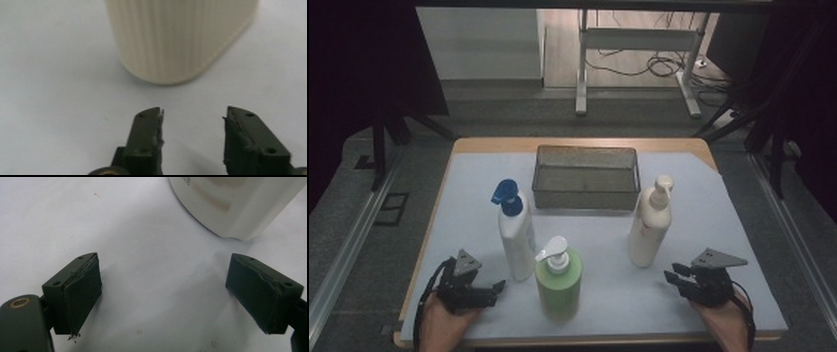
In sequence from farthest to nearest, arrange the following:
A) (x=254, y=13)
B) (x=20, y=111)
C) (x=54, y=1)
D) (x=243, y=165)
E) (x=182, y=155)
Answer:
(x=54, y=1) → (x=254, y=13) → (x=20, y=111) → (x=182, y=155) → (x=243, y=165)

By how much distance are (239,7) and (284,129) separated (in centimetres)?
6.7

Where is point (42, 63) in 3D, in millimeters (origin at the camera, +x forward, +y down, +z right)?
(170, -14, -64)

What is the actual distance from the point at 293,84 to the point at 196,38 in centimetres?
5.8

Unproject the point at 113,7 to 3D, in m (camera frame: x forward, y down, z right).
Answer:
(0.126, -0.034, -0.017)

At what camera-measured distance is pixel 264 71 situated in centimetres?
15.2

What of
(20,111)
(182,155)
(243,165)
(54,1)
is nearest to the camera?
(243,165)

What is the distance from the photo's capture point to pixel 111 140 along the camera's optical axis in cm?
13.6

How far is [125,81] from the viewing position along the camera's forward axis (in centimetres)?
15.7

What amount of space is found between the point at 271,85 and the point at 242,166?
81 millimetres

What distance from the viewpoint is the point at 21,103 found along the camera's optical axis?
154mm

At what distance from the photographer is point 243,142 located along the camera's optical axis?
77 millimetres

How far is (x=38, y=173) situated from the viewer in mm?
129

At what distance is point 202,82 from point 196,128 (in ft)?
0.09

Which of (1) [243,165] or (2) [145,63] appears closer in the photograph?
(1) [243,165]

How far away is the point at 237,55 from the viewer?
160mm

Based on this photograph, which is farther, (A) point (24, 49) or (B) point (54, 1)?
(B) point (54, 1)

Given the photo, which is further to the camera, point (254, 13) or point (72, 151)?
point (254, 13)

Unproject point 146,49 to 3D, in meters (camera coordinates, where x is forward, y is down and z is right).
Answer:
(0.134, -0.017, -0.003)

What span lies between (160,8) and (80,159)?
7.6 centimetres

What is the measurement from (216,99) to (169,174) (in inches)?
1.81

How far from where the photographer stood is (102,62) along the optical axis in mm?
166

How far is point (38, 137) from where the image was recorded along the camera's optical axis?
0.461ft
